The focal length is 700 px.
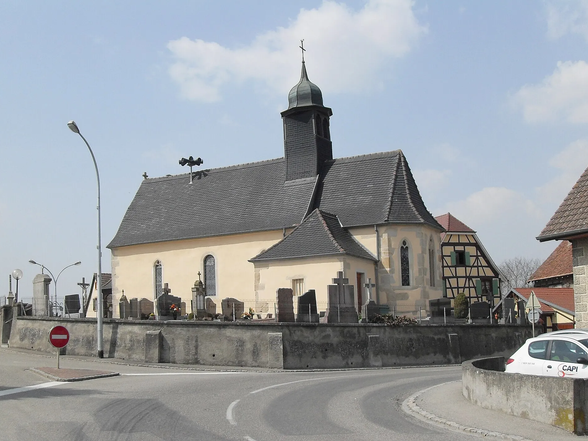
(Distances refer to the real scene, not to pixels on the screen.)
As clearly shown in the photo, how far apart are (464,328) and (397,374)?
878cm

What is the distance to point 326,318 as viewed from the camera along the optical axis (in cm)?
2502

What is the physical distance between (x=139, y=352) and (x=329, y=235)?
10.8 meters

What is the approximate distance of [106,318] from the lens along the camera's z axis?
85.5ft

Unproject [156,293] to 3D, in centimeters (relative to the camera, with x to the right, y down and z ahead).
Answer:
(-776, 414, 3950)

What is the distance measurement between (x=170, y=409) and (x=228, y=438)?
2.99 metres

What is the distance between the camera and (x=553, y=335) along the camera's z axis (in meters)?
13.1

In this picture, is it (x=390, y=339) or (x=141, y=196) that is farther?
(x=141, y=196)

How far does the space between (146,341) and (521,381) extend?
15506mm

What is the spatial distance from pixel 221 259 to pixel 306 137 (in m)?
7.98

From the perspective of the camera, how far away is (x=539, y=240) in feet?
59.8

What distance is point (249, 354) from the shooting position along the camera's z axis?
75.9 feet

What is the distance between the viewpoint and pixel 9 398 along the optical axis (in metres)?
13.7

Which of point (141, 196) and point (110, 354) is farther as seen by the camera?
point (141, 196)

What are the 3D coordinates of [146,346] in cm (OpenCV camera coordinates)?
(-507, 431, 2404)

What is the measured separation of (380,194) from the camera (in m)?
35.1

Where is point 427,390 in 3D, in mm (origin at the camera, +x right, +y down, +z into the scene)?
(3006, 3825, 15751)

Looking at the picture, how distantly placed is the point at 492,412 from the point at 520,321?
22.7m

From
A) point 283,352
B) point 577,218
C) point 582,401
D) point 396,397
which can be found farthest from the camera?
point 283,352

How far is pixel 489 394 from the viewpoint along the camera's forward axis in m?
12.2

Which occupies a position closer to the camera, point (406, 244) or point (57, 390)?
point (57, 390)

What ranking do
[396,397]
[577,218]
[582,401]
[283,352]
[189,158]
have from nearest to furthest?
[582,401] → [396,397] → [577,218] → [283,352] → [189,158]

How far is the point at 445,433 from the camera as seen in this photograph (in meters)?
10.4
